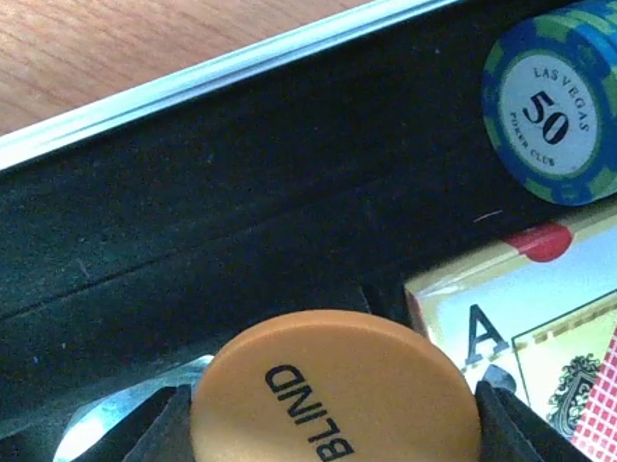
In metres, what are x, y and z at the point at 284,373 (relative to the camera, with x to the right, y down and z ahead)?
(-0.004, 0.022, 0.087)

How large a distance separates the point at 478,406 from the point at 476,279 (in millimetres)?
41

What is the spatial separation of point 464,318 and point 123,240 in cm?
7.6

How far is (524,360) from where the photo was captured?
0.126m

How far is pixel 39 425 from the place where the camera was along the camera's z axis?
12.1cm

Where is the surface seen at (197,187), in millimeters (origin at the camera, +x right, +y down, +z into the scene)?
(-24, -9, 119)

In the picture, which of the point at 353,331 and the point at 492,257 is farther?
the point at 492,257

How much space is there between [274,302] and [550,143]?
0.070 metres

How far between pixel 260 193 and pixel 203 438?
5.4 cm

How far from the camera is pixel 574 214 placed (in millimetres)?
125

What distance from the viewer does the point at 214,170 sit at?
0.119 meters

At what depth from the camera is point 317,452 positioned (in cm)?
9.1

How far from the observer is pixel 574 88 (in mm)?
105

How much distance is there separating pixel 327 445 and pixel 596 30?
0.090 m

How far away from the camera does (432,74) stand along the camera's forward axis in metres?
0.123

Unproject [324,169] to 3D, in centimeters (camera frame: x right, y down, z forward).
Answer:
(0.4, -1.4, 12.3)

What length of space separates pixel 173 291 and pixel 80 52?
5.5 cm

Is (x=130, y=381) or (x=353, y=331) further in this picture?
(x=130, y=381)

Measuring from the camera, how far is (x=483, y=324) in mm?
122

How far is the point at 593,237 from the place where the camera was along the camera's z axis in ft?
0.402

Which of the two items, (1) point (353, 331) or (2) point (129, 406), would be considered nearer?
(1) point (353, 331)
